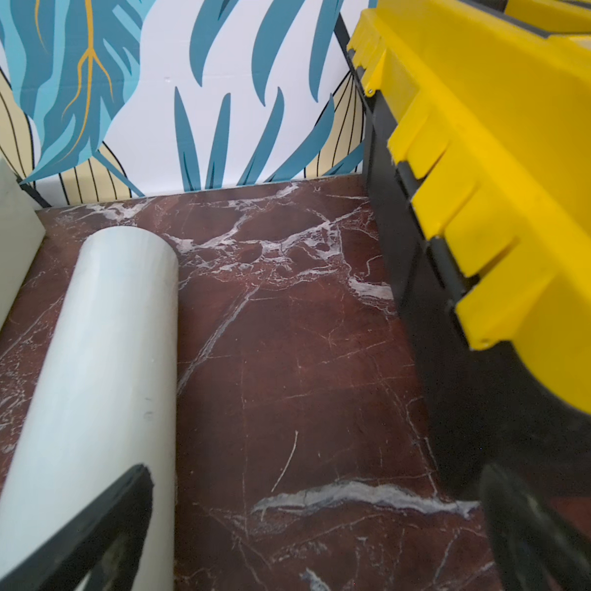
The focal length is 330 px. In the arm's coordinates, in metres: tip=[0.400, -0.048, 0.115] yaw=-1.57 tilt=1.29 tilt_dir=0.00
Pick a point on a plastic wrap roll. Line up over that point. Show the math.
Plastic wrap roll: pixel (100, 417)
Where the gripper would land: (317, 564)
Error right in the image ≈ -0.105 m
Error up in the image ≈ 0.043 m
Image right, in the arm's axes = (cos(yaw), sin(yaw)) = (cos(-1.57), sin(-1.57)) = (0.001, -1.000)
Image up, in the arm's axes = (-sin(yaw), cos(yaw)) = (1.000, 0.001)
Move = error right × image right + error up × image up = -0.105 × (0.001, -1.000) + 0.043 × (1.000, 0.001) = (0.043, 0.105) m
Goal = tip + move = (0.400, -0.048) + (0.043, 0.105) = (0.443, 0.057) m
Length of the move = √(0.043² + 0.105²) = 0.113 m
Lined up already (within 0.02 m)? 0.113 ≥ 0.02, so no
